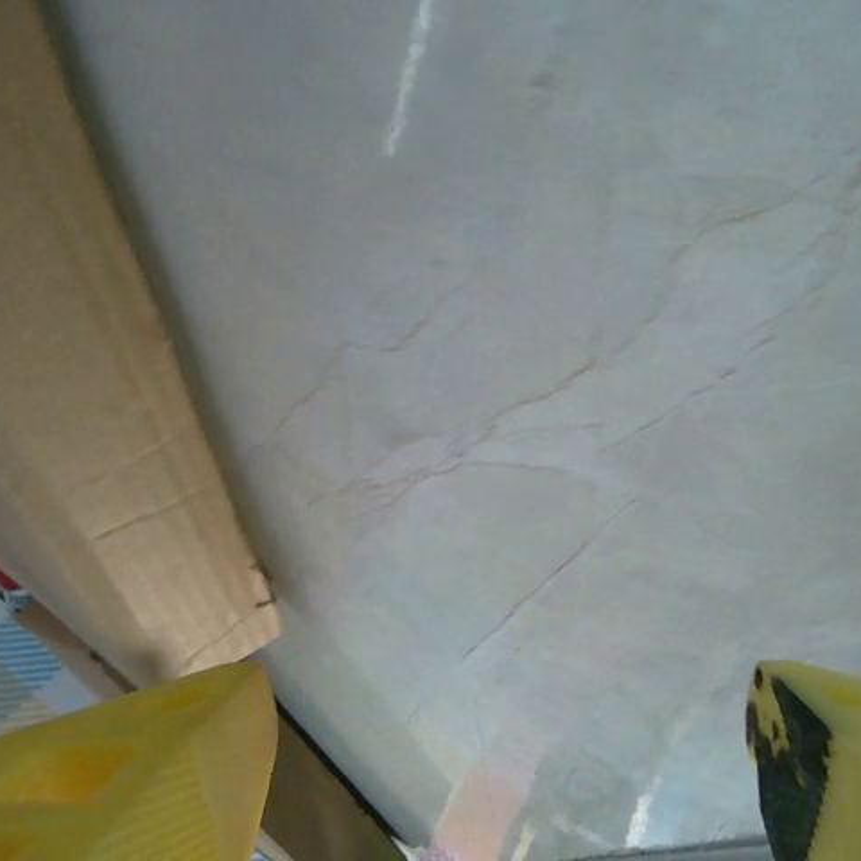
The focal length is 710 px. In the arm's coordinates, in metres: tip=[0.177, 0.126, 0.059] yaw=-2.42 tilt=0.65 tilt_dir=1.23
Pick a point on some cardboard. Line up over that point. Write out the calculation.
Cardboard: at (78, 470)
Going straight down, the gripper lands at: (668, 463)
Error right in the picture ~ -0.144 m
Error up in the picture ~ -0.045 m
Picture right, in the arm's axes = (cos(yaw), sin(yaw)) = (cos(-2.42), sin(-2.42)) = (-0.751, -0.661)
Picture up, in the arm's axes = (-sin(yaw), cos(yaw)) = (0.661, -0.751)
Move = error right * picture right + error up * picture up = -0.144 * (-0.751, -0.661) + (-0.045) * (0.661, -0.751) = (0.078, 0.129) m
Target = tip + move = (0.177, 0.126) + (0.078, 0.129) = (0.255, 0.255) m
Length of the move = sqrt(0.078**2 + 0.129**2) = 0.151 m
Lined up before the move (within 0.02 m)? 0.151 >= 0.02, so no
